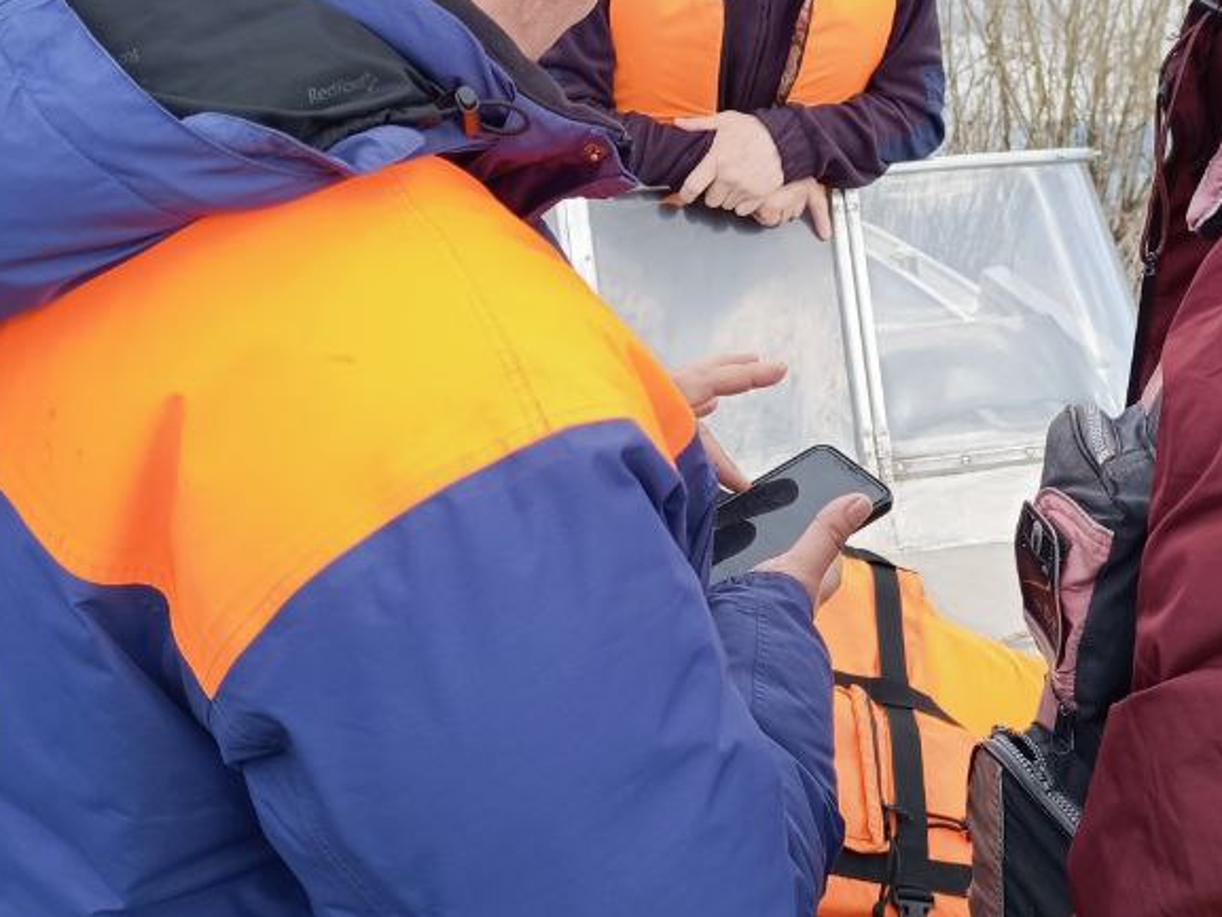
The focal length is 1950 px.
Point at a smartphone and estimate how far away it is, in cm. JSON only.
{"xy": [788, 507], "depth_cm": 120.4}
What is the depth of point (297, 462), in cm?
68.4
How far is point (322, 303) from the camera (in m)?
0.703
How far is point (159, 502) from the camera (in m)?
0.712
